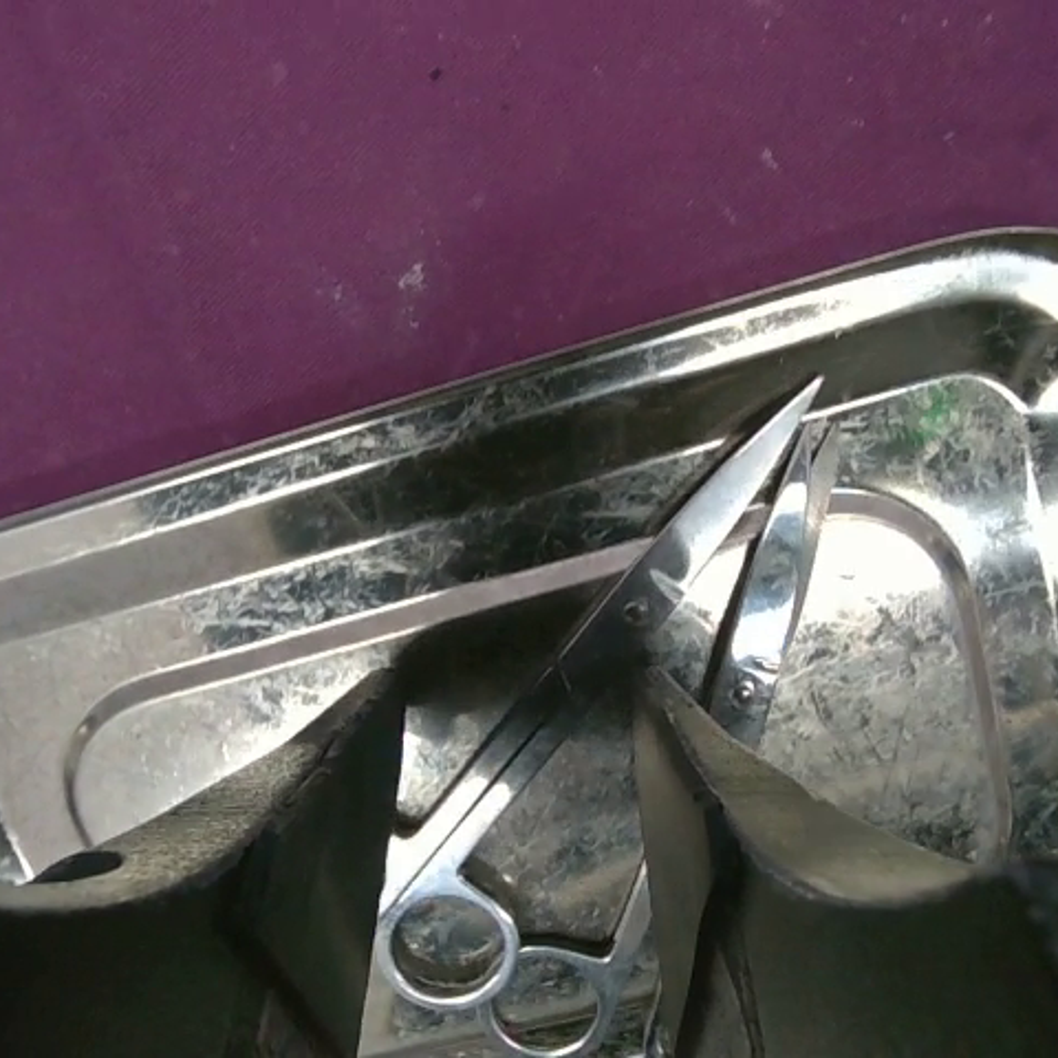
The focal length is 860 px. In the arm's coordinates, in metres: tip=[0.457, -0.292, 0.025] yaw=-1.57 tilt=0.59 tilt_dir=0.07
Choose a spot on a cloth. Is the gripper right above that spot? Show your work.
Cloth: pixel (164, 232)
Going straight down, the gripper lands at: (522, 666)
Gap right in the picture ≈ -0.056 m
Gap up in the picture ≈ 0.073 m
Picture right, in the arm's axes = (cos(yaw), sin(yaw)) = (cos(-1.57), sin(-1.57)) = (0.001, -1.000)
Picture up, in the arm's axes = (-sin(yaw), cos(yaw)) = (1.000, 0.001)
Move = gap right × picture right + gap up × picture up = -0.056 × (0.001, -1.000) + 0.073 × (1.000, 0.001) = (0.073, 0.056) m
Target = tip + move = (0.457, -0.292) + (0.073, 0.056) = (0.530, -0.236) m
Length of the move = √(0.073² + 0.056²) = 0.092 m
Lined up (within 0.02 m)? 0.092 ≥ 0.02, so no
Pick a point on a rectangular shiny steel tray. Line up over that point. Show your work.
Rectangular shiny steel tray: pixel (1017, 671)
Going straight down, the gripper lands at: (522, 666)
Gap right in the picture ≈ 0.088 m
Gap up in the picture ≈ 0.001 m
Picture right, in the arm's axes = (cos(yaw), sin(yaw)) = (cos(-1.57), sin(-1.57)) = (0.001, -1.000)
Picture up, in the arm's axes = (-sin(yaw), cos(yaw)) = (1.000, 0.001)
Move = gap right × picture right + gap up × picture up = 0.088 × (0.001, -1.000) + 0.001 × (1.000, 0.001) = (0.001, -0.088) m
Target = tip + move = (0.457, -0.292) + (0.001, -0.088) = (0.458, -0.380) m
Length of the move = √(0.001² + (-0.088)²) = 0.088 m
Lined up before moving (within 0.02 m)? 0.088 ≥ 0.02, so no
